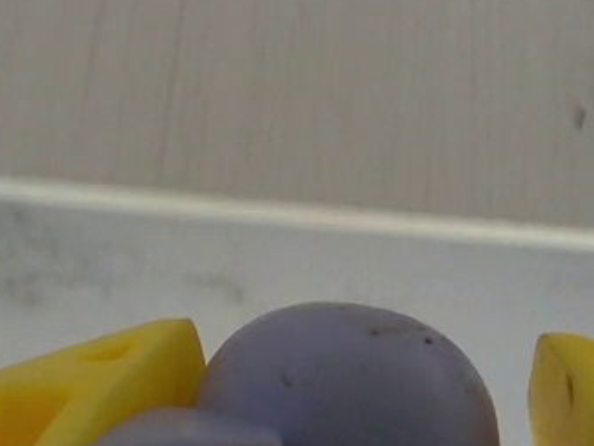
Q: what depth is the purple figurine at x=343, y=402 at
A: Roughly 7.5 centimeters
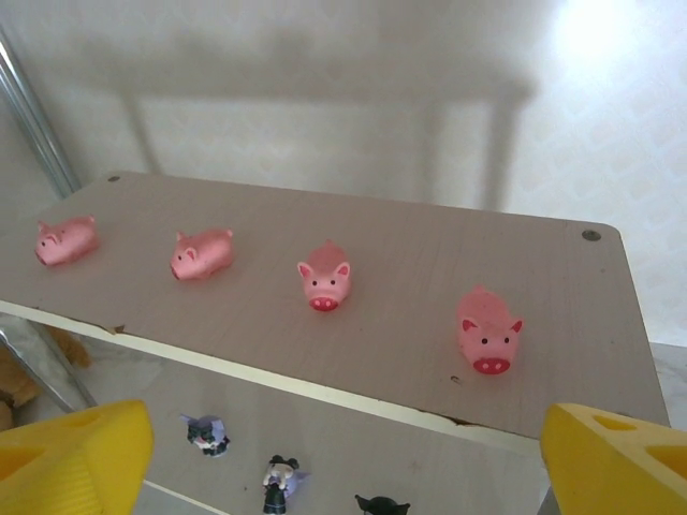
Q: what depth is the shelf at x=429, y=231 at
A: Roughly 33.2 centimeters
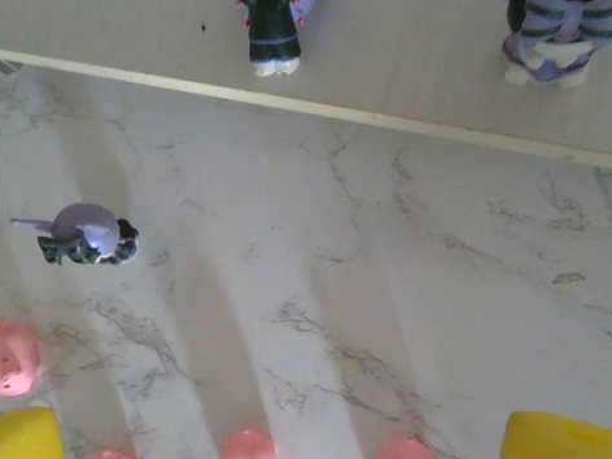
Q: what depth is the shelf at x=408, y=57 at
A: Roughly 22.8 centimeters
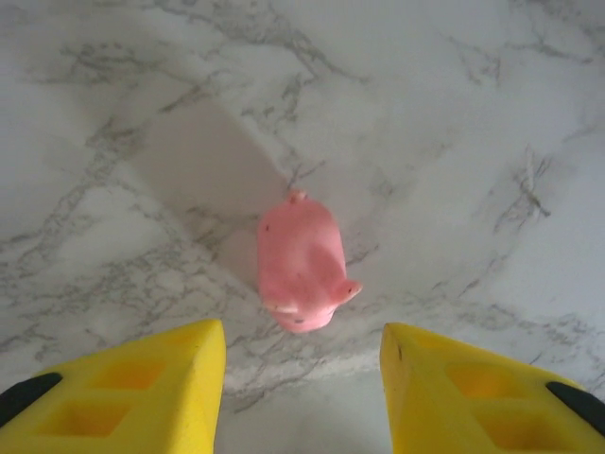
Q: what depth is the tabletop at x=454, y=142 at
A: Roughly 15.6 centimeters
